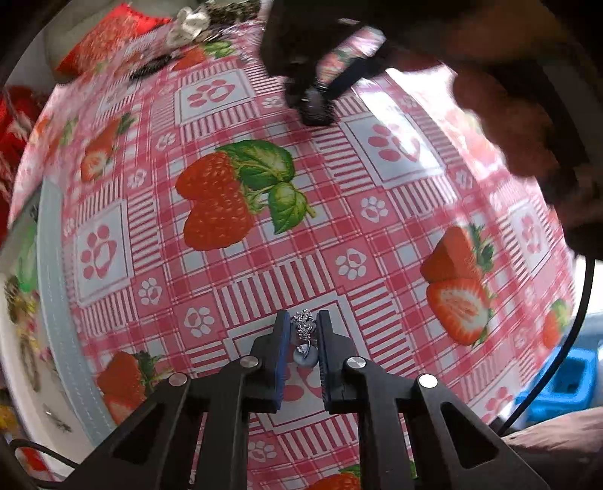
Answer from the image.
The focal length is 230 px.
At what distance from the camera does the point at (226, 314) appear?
123 mm
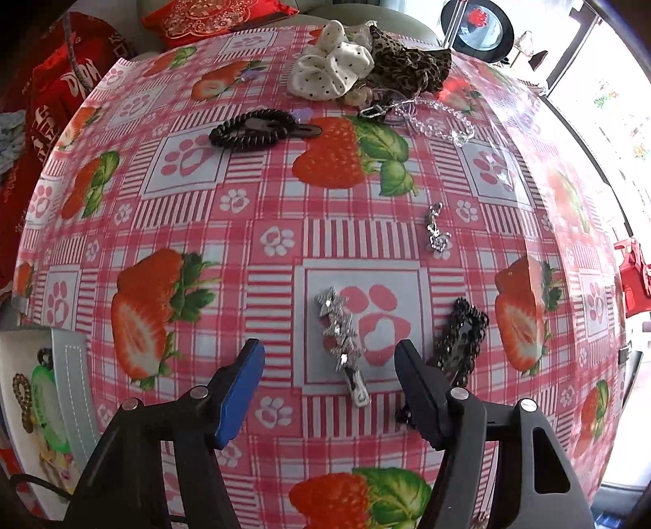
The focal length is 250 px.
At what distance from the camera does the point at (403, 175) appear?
158 mm
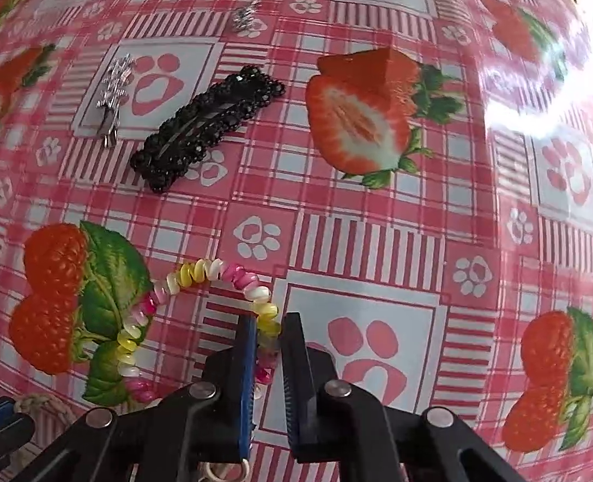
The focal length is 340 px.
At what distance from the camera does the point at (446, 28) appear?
171 mm
